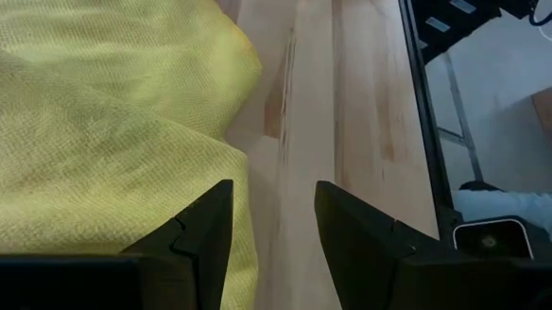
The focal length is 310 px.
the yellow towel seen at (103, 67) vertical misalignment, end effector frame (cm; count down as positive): -3.7
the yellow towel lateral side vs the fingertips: left
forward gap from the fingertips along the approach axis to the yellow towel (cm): 7.9
